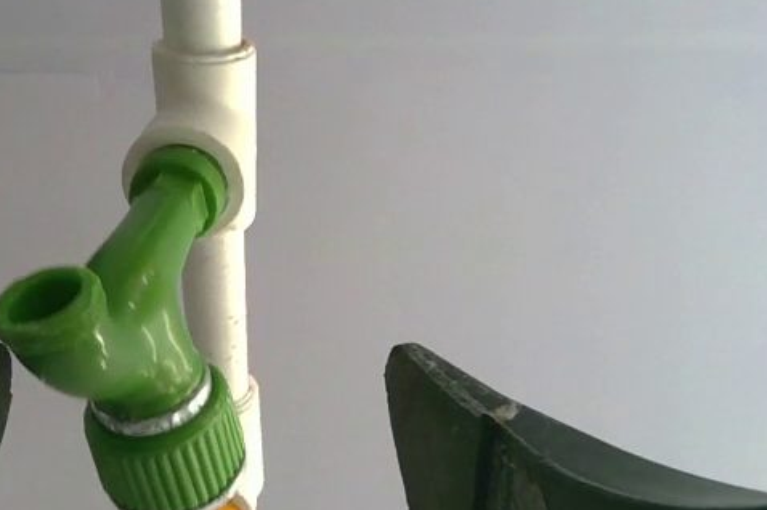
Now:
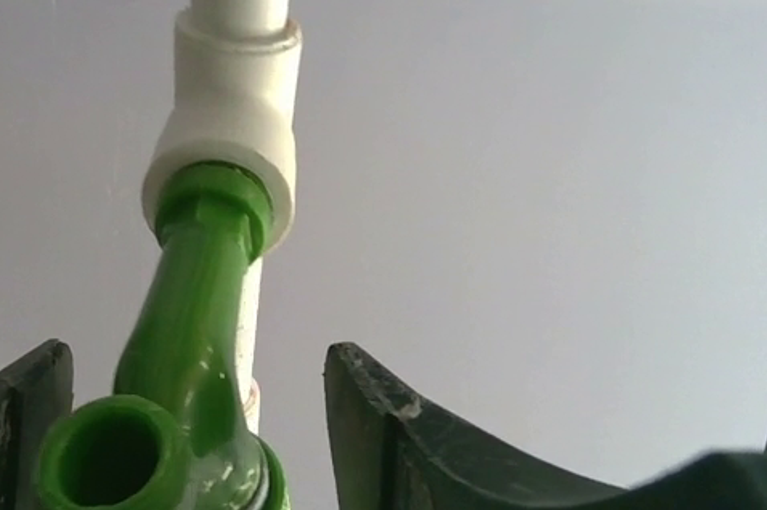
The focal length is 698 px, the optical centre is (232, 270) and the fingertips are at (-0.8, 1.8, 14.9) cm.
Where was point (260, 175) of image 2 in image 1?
[214, 154]
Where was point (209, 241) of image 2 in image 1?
[165, 199]
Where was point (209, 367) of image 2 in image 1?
[148, 283]
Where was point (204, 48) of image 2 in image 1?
[172, 63]
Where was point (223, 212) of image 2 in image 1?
[180, 181]
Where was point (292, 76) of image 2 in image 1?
[249, 83]
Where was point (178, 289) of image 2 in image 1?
[131, 226]
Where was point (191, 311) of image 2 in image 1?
[138, 238]
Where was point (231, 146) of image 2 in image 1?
[188, 131]
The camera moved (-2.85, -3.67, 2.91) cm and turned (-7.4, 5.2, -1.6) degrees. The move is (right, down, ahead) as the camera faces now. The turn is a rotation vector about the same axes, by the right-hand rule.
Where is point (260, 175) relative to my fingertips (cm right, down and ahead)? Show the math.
Match in image 1: (214, 154)
Lens distortion: small
Without the rotation = (214, 154) rotated by (7.4, -5.2, 1.6) degrees = (153, 56)
Shift in y = 56 − 175 = -119 px
Pixels from centre = 56 − 270 = -214 px
Depth = (focal length × move down − pixels from centre × move ahead) / shift = (698 × (-3.67) − (-214) × 2.91) / (-119) = (-2561.66 − (-622.74)) / (-119) = -1938.92 / (-119) = 16.3 cm
Right of the camera = (x − centre x) × depth / focal length = (260 − 232) × 16.3 / 698 = 0.7 cm
Down from the camera = (y − centre y) × depth / focal length = (175 − 270) × 16.3 / 698 = -2.2 cm
Offset = (right, down, depth) − fingertips = (0.7, -2.2, 16.3) − (-0.8, 1.8, 14.9) = (1.5, -4.0, 1.4) cm
Would closing now pinch that exact spot? no
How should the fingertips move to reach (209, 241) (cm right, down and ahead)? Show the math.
Match in image 1: (165, 199)
Lens distortion: small
Without the rotation = (165, 199) rotated by (7.4, -5.2, 1.6) degrees = (101, 102)
Shift in y = 102 − 241 = -139 px
Pixels from centre = 102 − 270 = -168 px
Depth = (focal length × move down − pixels from centre × move ahead) / shift = (698 × (-3.67) − (-168) × 2.91) / (-139) = (-2561.66 − (-488.88)) / (-139) = -2072.78 / (-139) = 14.9 cm
Right of the camera = (x − centre x) × depth / focal length = (209 − 232) × 14.9 / 698 = -0.5 cm
Down from the camera = (y − centre y) × depth / focal length = (241 − 270) × 14.9 / 698 = -0.6 cm
Offset = (right, down, depth) − fingertips = (-0.5, -0.6, 14.9) − (-0.8, 1.8, 14.9) = (0.3, -2.4, 0.0) cm
Would closing now pinch that exact spot? no
